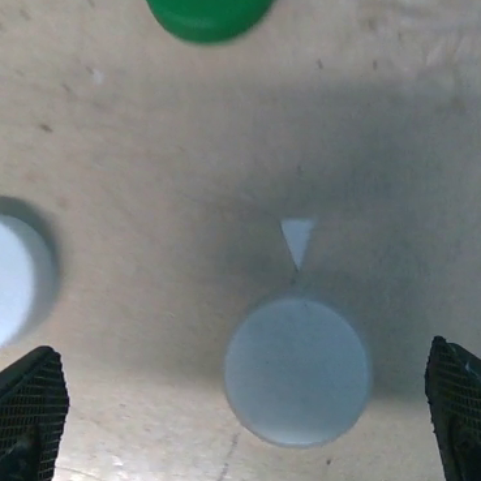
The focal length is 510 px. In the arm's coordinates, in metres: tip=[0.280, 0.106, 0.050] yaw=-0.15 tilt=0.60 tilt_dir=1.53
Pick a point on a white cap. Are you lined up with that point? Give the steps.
White cap: pixel (296, 370)
Spot straight below the gripper: (257, 342)
Offset right in the image: about 0.009 m
Offset up in the image: about -0.008 m
Image right, in the arm's axes = (cos(yaw), sin(yaw)) = (cos(-0.15), sin(-0.15)) = (0.989, -0.149)
Image up, in the arm's axes = (-sin(yaw), cos(yaw)) = (0.149, 0.989)
Move = offset right * image right + offset up * image up = 0.009 * (0.989, -0.149) + (-0.008) * (0.149, 0.989) = (0.008, -0.009) m
Goal = tip + move = (0.280, 0.106) + (0.008, -0.009) = (0.288, 0.097) m
Distance to move = sqrt(0.008^2 + (-0.009)^2) = 0.012 m
Lined up (within 0.02 m)? 0.012 < 0.02, so yes
